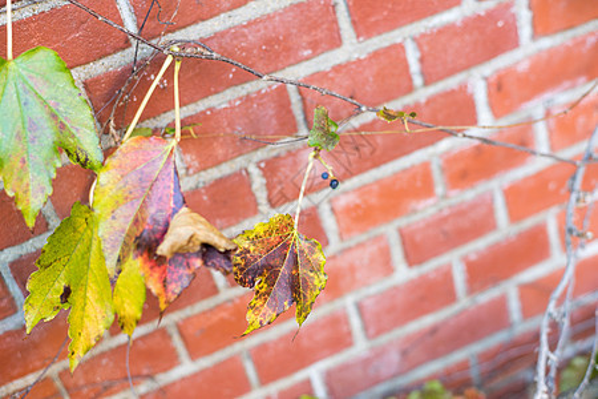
Query: what depth is the green leaf at (72,282) at
Give it in centimeters. A rough figure will do.
Result: 57
Query: what depth is the curling dry leaf at (278,270) at
Give it in centimeters. A rough figure will do.
Result: 58
Query: what depth is the brick at (366,146) at
Give it in centimeters. A rough figure will do.
Result: 72
Query: what depth is point (7,152) at
Give it in centimeters. A rough figure will do.
Result: 52
